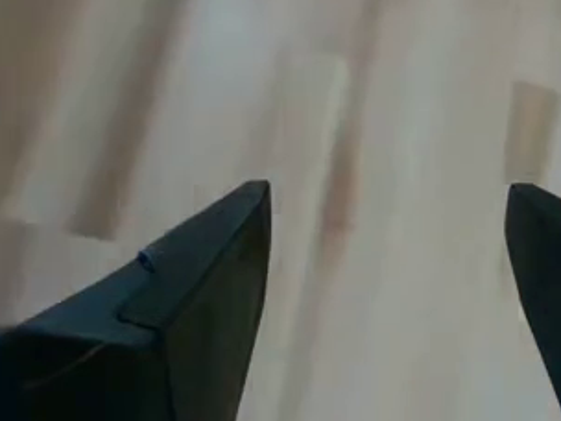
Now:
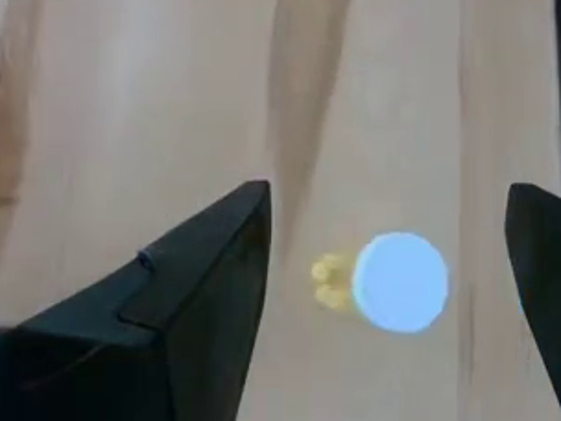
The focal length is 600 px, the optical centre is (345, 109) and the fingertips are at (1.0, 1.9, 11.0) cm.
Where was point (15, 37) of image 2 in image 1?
[349, 112]
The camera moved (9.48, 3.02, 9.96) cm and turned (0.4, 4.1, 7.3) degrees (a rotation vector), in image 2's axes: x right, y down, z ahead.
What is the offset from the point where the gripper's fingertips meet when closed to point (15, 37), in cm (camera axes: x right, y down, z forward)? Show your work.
In image 1: (349, 112)
Lens distortion: small
With the camera's turn undone = (349, 112) rotated by (-0.4, -4.1, -7.3) degrees = (307, 118)
Shift in x = 307 - 15 = 292 px
Pixels from centre = 307 - 345 = -38 px
Depth = (focal length * move right - pixels from centre * move ahead) / shift = (600 * 9.48 - (-38) * 9.96) / 292 = (5688 - (-378.48)) / 292 = 6066.48 / 292 = 20.8 cm
Right of the camera: about -11.6 cm
Down from the camera: about -2.5 cm
From the fingertips = (right, down, depth) - fingertips = (-11.6, -2.5, 20.8) - (1.0, 1.9, 11.0) = (-12.6, -4.4, 9.8) cm
Between the fingers? no
